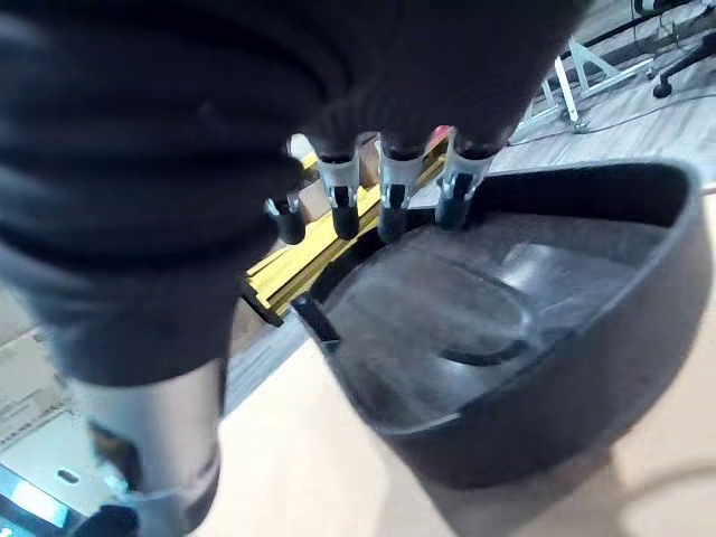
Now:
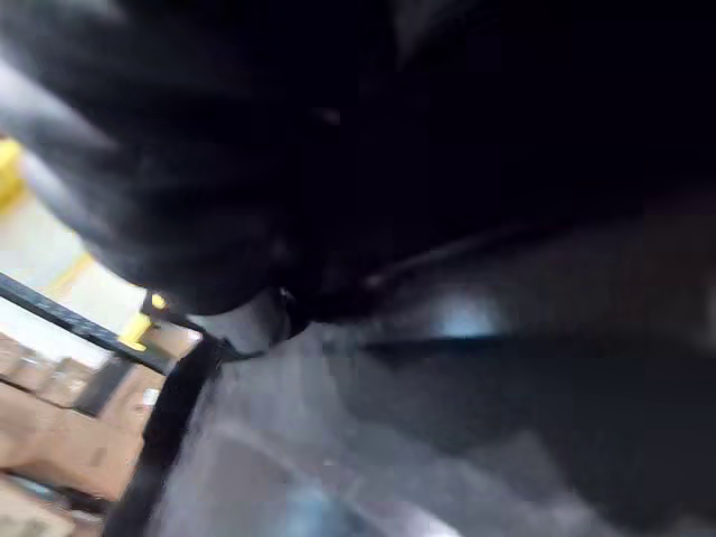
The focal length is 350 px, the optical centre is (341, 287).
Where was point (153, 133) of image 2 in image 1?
on the gripper
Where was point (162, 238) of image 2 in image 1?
on the gripper
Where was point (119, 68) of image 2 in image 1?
on the gripper
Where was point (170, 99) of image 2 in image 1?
on the gripper
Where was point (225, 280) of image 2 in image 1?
on the gripper
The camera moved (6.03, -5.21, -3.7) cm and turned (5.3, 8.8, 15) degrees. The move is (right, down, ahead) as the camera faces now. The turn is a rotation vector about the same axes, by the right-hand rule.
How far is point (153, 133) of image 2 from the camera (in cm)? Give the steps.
In image 1: it moves with the camera, so can't triangulate
Depth by eye ≈ 5.0 cm
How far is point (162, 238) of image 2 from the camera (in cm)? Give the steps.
In image 1: it moves with the camera, so can't triangulate
Depth by eye ≈ 6.2 cm
